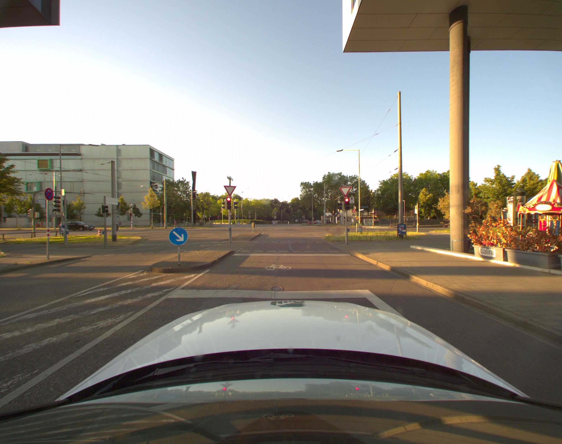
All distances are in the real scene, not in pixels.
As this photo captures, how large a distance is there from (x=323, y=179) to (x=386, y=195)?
63.4 feet

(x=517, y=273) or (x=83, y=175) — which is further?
(x=83, y=175)

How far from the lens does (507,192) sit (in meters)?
22.4

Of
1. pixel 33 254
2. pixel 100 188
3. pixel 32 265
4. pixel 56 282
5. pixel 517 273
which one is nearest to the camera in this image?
pixel 517 273

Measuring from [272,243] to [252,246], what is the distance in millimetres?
2073

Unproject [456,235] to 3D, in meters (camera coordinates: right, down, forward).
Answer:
(7.60, 0.64, 9.29)

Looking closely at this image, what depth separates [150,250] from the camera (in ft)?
41.3

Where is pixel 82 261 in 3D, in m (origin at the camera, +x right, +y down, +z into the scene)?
(-9.25, 1.83, 9.59)

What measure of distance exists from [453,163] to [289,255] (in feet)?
27.5

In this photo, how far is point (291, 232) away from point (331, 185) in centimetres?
4503

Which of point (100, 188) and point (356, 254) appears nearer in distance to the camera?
point (356, 254)

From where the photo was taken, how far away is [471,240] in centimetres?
757

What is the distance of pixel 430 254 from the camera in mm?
8703

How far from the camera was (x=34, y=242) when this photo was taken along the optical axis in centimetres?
1652

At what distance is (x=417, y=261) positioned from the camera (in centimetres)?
747

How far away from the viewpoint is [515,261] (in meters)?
6.29

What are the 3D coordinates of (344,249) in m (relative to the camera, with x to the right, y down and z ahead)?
(3.44, 1.64, 12.12)

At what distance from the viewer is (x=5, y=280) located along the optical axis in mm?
6292

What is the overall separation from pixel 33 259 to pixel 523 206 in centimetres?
2017

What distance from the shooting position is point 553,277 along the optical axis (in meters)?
5.00

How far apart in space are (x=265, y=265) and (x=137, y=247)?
1148 cm

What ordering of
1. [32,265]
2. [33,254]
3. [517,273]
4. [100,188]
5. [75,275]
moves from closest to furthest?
[517,273] → [75,275] → [32,265] → [33,254] → [100,188]

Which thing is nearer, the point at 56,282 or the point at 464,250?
the point at 56,282
